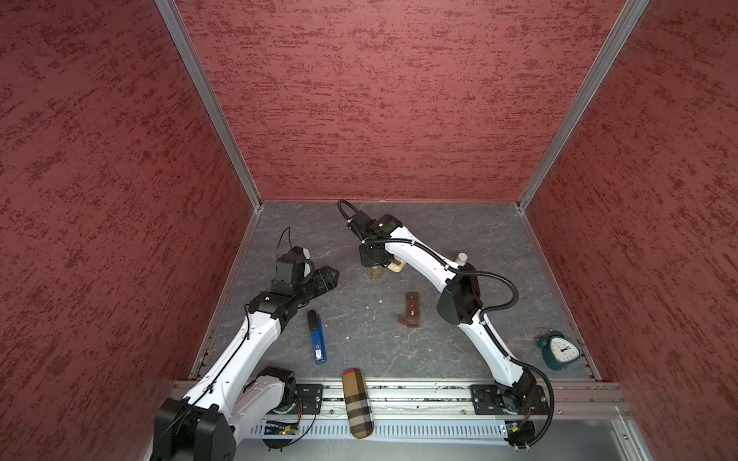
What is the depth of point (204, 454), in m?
0.385
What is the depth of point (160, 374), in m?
0.734
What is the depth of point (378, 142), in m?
1.032
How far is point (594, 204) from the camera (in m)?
0.864
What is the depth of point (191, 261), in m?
0.841
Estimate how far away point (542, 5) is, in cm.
71.4
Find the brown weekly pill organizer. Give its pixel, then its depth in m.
(411, 319), 0.892 m
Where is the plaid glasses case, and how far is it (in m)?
(358, 401), 0.727 m
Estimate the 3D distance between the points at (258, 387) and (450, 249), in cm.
77.3
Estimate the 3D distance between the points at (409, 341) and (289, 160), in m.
0.805
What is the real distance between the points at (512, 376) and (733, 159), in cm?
61.0
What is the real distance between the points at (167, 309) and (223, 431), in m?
0.496
